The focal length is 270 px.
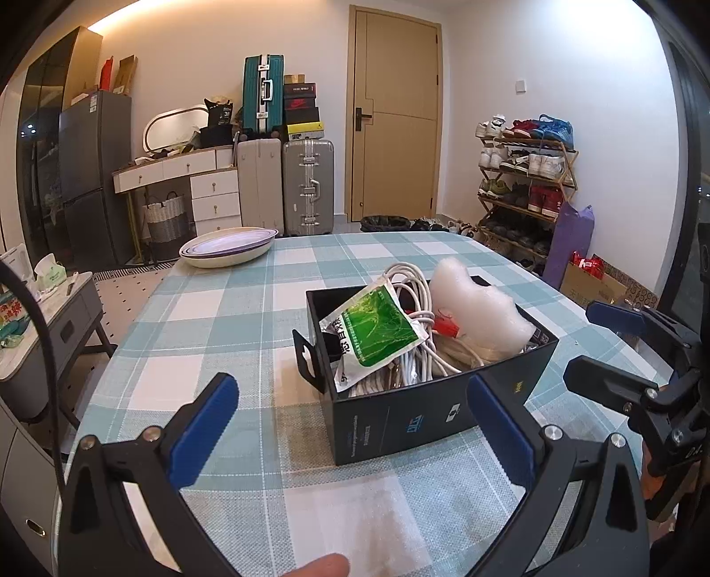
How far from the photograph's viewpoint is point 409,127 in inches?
83.70

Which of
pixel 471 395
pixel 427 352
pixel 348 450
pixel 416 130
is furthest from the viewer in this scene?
pixel 416 130

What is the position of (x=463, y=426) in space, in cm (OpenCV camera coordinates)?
(8.4, 10.1, 17.9)

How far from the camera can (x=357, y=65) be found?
1.72 meters

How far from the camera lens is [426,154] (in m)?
2.30

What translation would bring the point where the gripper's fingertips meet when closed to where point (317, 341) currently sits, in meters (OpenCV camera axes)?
(-0.023, -0.005, 0.041)

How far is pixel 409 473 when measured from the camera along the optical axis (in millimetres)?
155

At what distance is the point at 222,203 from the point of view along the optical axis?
1.63 m

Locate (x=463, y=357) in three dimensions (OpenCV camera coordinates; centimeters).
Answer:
(8.4, 4.7, 19.3)

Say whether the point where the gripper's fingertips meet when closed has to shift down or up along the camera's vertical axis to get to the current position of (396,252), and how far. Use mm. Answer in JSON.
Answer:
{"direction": "up", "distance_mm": 119}

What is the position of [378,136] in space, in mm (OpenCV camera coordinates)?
(224, -1401, 2116)

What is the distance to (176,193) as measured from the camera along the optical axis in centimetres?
171.3

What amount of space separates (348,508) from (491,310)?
0.541 ft

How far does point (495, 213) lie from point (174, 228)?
2287 millimetres

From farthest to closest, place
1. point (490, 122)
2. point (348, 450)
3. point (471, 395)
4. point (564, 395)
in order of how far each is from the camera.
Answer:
point (490, 122) → point (564, 395) → point (348, 450) → point (471, 395)

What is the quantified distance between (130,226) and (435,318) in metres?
2.36

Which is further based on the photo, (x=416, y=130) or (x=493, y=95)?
(x=416, y=130)

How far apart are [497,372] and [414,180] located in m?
2.57

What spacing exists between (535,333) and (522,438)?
0.16 metres

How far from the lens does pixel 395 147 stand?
2.20m

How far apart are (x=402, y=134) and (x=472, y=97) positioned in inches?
29.83

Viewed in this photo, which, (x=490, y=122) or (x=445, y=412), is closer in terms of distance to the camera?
(x=445, y=412)

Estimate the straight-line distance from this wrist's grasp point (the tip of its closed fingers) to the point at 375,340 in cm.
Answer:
4.8

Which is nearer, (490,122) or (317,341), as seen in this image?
(317,341)

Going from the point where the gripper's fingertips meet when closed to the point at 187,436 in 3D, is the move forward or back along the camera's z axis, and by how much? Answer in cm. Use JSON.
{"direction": "back", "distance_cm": 6.7}

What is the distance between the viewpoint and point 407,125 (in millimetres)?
2116

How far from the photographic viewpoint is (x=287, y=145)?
157.6 cm
